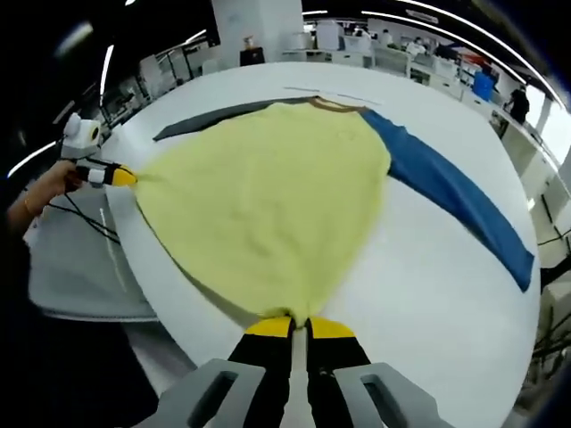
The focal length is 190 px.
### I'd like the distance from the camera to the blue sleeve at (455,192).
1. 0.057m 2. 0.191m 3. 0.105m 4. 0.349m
2

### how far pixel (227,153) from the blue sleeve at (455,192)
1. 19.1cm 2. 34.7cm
2

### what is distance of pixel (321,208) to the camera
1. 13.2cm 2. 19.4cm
2

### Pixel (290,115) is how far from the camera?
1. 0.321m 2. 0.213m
1

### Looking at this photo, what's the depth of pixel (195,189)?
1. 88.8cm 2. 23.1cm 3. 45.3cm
2

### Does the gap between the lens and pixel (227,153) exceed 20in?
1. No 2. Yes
1

